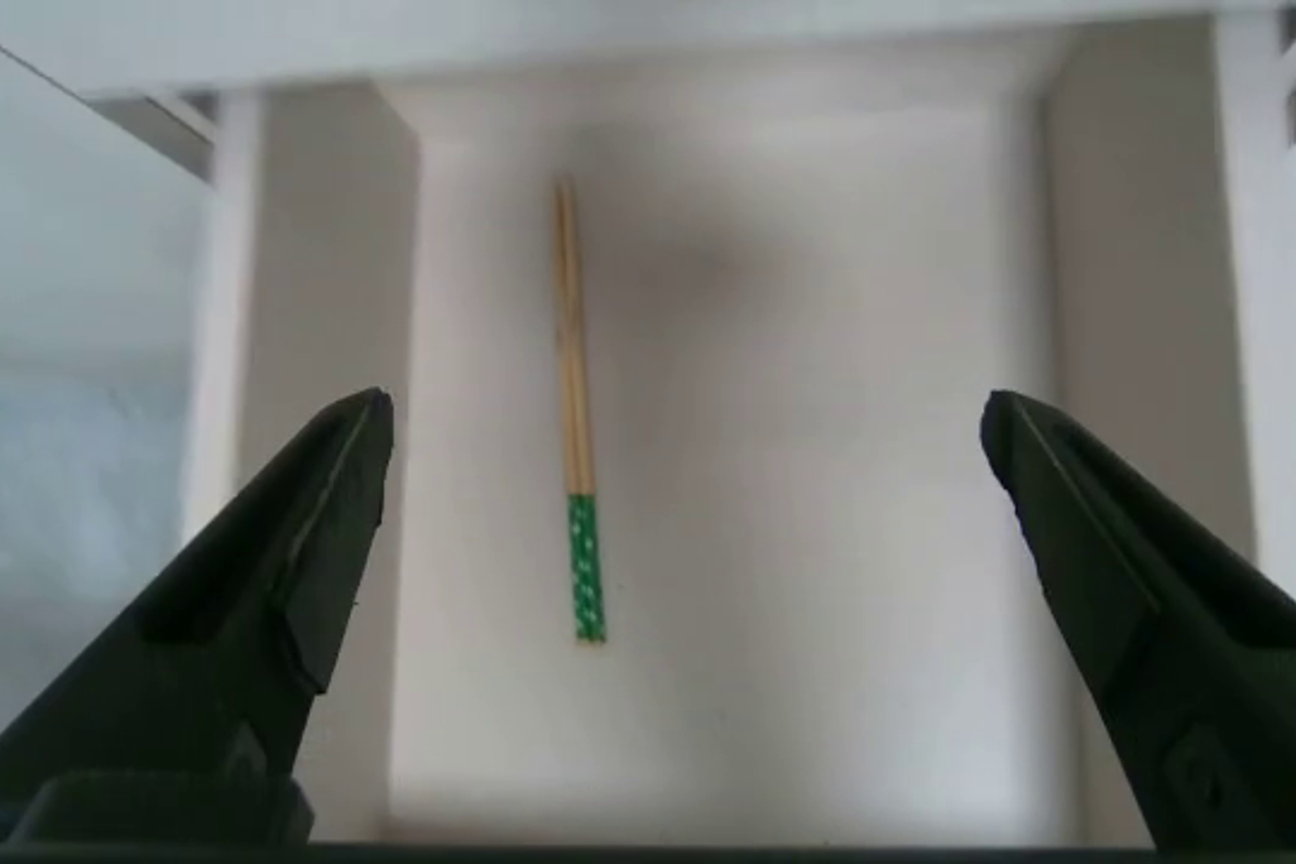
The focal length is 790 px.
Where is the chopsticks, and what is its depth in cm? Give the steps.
Position in the image: (579, 411)
Opposite edges: (558, 183), (591, 643)
Span in the image = √((591 - 558)² + (643 - 183)²) = 461 px
Physical span ≈ 23.5 cm
Distance = focal length × physical span / span in the image = 790 × 23.5 / 461 = 40.3 cm
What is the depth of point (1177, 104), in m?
0.246
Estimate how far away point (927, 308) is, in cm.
38.8
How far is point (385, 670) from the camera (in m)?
0.386
